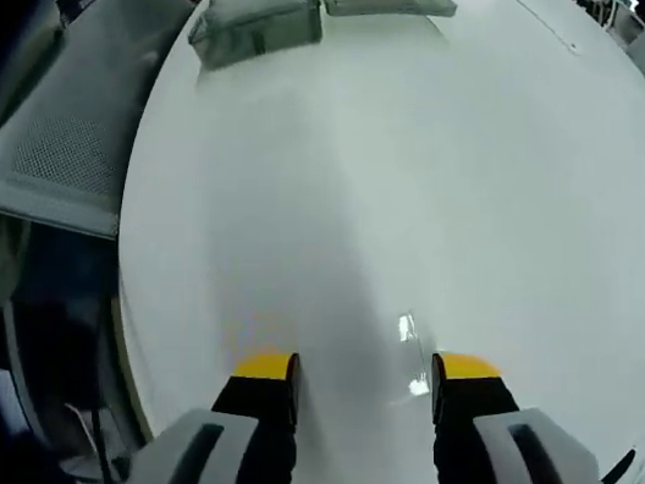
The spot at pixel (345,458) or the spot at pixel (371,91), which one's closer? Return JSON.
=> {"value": "spot at pixel (345,458)"}
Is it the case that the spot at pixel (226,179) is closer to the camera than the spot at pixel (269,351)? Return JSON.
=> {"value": false}
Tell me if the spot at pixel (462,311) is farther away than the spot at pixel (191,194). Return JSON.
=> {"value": false}
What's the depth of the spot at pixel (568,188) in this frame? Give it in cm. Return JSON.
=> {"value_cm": 12.3}
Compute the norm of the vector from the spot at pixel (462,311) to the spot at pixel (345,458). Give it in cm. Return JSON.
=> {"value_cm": 10.9}
